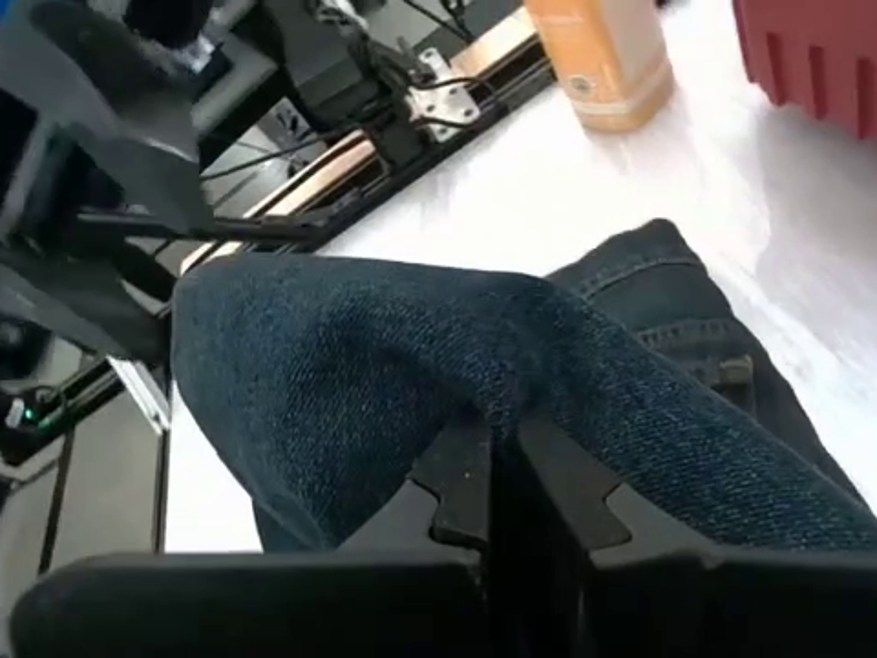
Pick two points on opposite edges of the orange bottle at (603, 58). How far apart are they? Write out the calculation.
Real size ≈ 9.0 cm
Opposite edges: (555, 70), (664, 44)
Apparent size = √((664 - 555)² + (70 - 44)²) = 112 px
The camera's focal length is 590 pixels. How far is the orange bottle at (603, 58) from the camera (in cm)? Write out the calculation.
Distance = focal length × real size / apparent size = 590 × 9.0 / 112 = 47.4 cm
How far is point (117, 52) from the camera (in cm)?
16.4
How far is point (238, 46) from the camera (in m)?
0.984
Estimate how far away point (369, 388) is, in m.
0.118
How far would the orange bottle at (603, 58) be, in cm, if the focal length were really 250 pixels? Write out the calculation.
Distance = focal length × real size / apparent size = 250 × 9.0 / 112 = 20.1 cm
